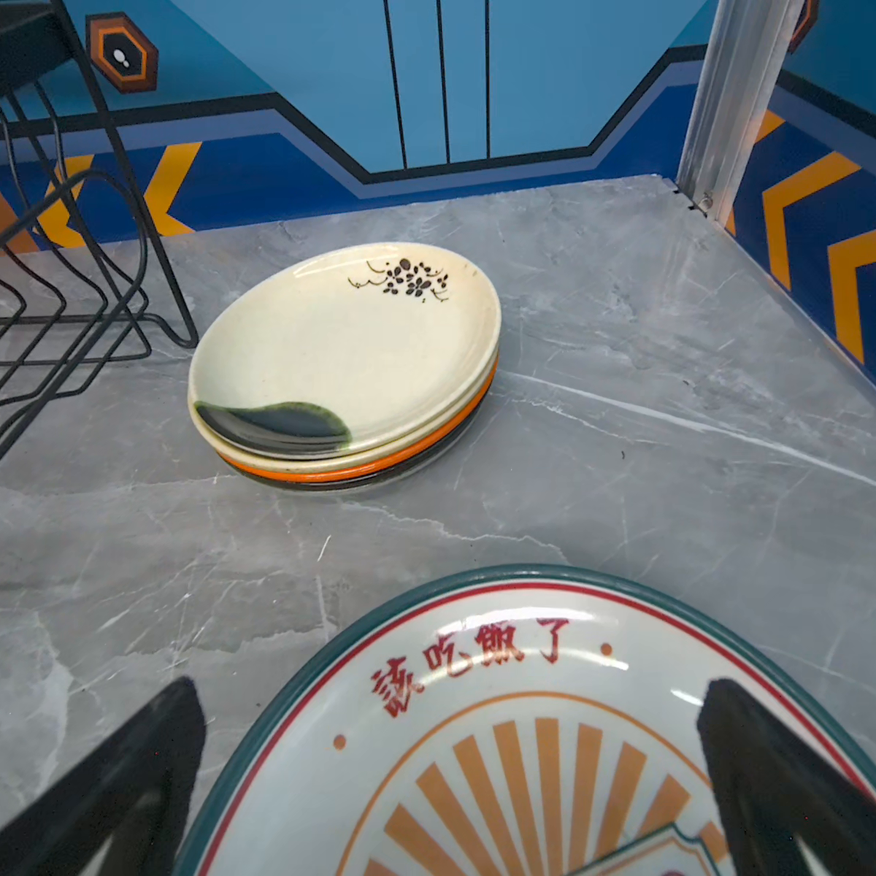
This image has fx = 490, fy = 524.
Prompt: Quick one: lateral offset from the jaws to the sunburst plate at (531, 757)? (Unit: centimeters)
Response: Right 2 cm.

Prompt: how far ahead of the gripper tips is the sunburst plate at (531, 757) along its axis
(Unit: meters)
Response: 0.02 m.

